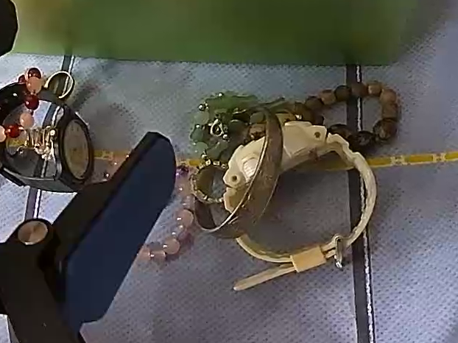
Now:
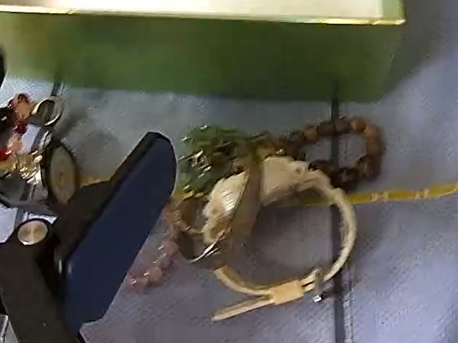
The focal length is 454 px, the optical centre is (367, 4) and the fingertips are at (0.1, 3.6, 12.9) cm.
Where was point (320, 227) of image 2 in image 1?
[341, 191]
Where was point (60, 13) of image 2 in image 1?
out of view
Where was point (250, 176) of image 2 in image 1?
[270, 141]
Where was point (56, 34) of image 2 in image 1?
[66, 4]
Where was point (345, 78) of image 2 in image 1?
[361, 40]
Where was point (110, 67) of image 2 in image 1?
[121, 36]
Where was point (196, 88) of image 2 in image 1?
[210, 55]
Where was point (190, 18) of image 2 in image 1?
out of view
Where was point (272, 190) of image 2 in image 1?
[292, 155]
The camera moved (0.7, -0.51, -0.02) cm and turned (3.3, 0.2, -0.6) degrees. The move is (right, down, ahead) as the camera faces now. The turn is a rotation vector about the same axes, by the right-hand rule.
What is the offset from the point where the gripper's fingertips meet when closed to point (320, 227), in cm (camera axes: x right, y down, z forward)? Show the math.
Same point in image 1: (341, 191)
Lens distortion: too large to triangulate
Depth ≈ 19.3 cm
Right of the camera ≈ -2.2 cm
Down from the camera ≈ 10.4 cm
From the fingertips = (right, down, depth) - fingertips = (-2.2, 10.4, 19.3) - (0.1, 3.6, 12.9) = (-2.3, 6.8, 6.4) cm
Would the fingertips close on that exact spot? no
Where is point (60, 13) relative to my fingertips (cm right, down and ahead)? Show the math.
Same point in image 1: out of view, so can't triangulate
Depth ≈ 16.2 cm
Right of the camera ≈ -13.2 cm
Down from the camera ≈ 0.4 cm
From the fingertips = (right, down, depth) - fingertips = (-13.2, 0.4, 16.2) - (0.1, 3.6, 12.9) = (-13.3, -3.2, 3.3) cm
Would the fingertips close on that exact spot? no
